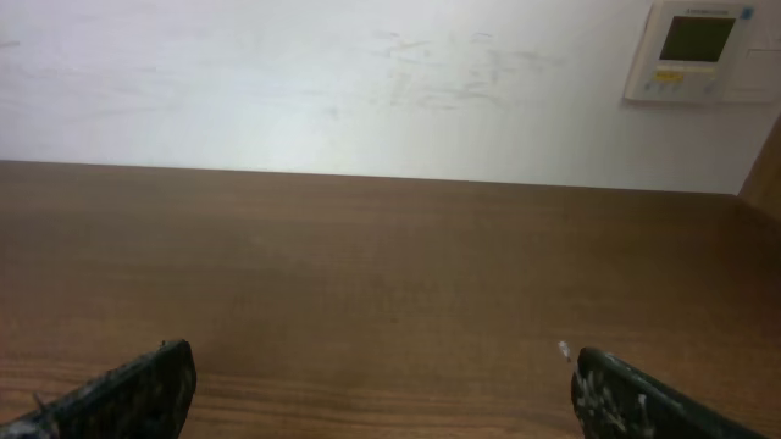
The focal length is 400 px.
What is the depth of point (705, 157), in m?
0.62
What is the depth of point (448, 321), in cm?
34.8
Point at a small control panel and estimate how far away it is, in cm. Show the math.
Position in the image: (696, 49)
Opposite edges: (639, 48), (741, 54)
Size in pixels = sqrt((741 - 639)**2 + (54 - 48)**2) = 102 px
Physical size ~ 14.7 cm
Distance from the camera = focal length * physical size / size in pixels = 400 * 14.7 / 102 = 57.6 cm
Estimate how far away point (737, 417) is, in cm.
27.9
